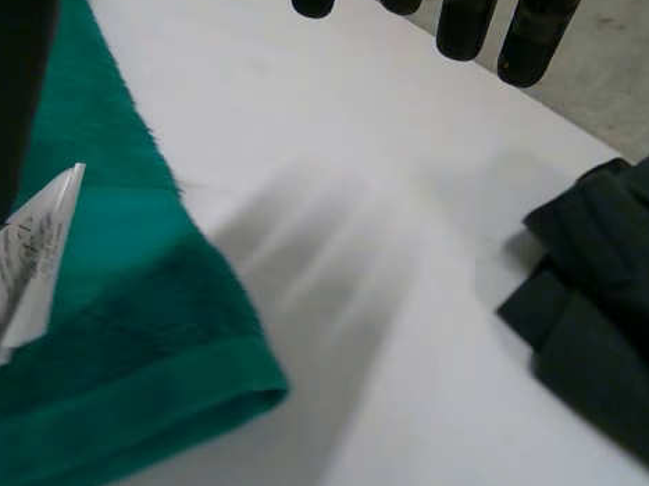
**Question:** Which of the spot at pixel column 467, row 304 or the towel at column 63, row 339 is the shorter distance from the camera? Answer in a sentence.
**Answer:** The towel at column 63, row 339 is the nearer one.

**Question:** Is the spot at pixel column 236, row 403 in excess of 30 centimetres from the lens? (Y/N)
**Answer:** N.

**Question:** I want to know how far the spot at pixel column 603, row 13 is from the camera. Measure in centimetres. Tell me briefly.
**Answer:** Looks like 59.0 centimetres.

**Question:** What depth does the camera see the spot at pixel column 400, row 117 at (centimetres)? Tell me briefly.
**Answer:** Somewhere near 43.1 centimetres.

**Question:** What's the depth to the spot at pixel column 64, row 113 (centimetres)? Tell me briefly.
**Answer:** 25.4 centimetres from the camera.

